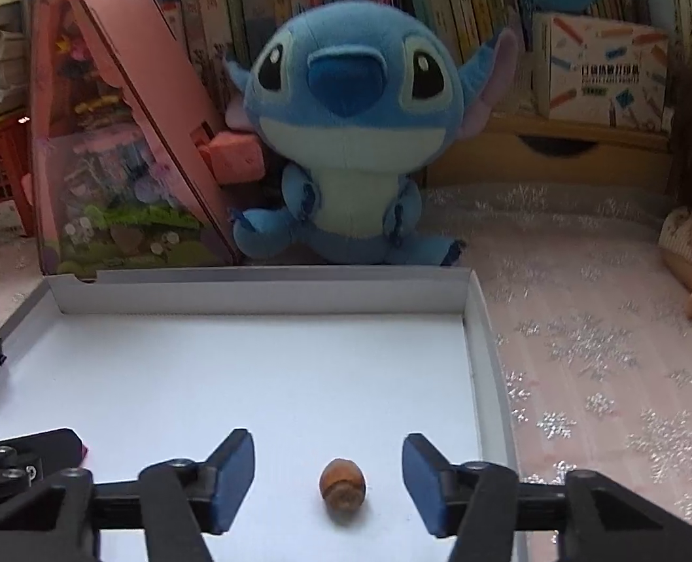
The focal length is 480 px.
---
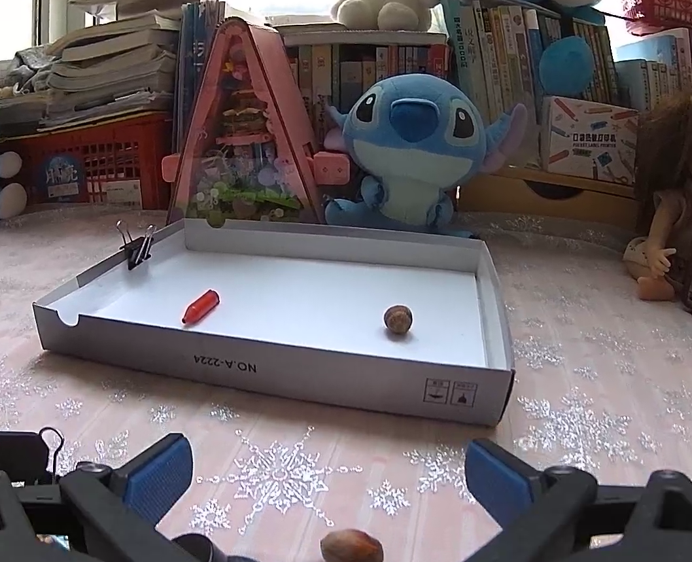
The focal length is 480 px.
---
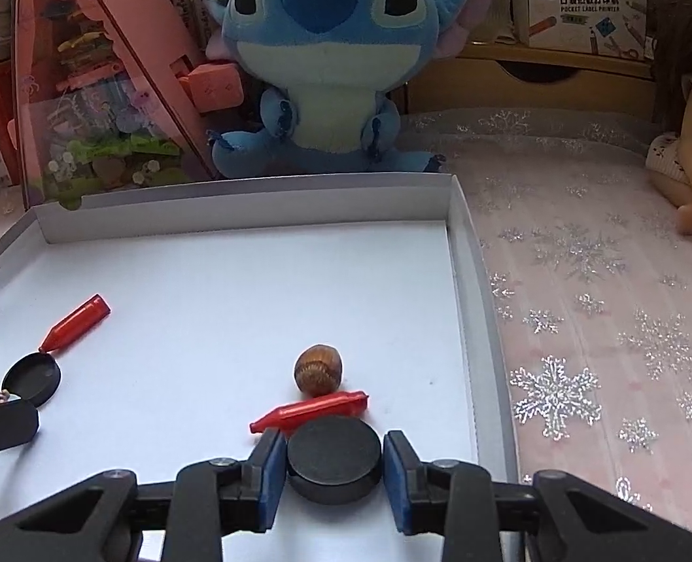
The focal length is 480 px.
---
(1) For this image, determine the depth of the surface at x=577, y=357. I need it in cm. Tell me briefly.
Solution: Approximately 20.1 cm.
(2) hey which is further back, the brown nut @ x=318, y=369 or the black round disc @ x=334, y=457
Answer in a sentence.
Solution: My answer is the brown nut.
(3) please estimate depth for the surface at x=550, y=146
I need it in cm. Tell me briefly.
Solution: About 36.6 cm from the camera.
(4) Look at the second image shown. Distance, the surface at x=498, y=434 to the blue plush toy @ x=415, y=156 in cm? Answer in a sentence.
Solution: My estimate is 30.2 cm.
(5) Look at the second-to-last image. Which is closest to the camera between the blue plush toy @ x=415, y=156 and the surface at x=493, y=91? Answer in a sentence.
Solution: Pretty sure it's the blue plush toy @ x=415, y=156.
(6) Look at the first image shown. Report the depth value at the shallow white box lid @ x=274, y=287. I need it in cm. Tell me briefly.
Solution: About 29.8 cm from the camera.
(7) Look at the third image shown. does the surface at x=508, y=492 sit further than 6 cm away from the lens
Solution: Yes.
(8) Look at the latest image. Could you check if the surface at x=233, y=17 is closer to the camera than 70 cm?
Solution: Yes.
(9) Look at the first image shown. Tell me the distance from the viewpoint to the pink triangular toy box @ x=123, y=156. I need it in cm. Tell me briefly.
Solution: Around 32.8 cm.
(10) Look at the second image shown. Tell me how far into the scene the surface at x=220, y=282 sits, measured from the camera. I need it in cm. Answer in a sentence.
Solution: It's about 40.6 cm away.
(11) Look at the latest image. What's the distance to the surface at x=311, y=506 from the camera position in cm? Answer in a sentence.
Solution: I'd estimate 14.4 cm.
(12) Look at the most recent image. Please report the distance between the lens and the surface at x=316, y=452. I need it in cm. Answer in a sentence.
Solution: That's 14.1 cm.
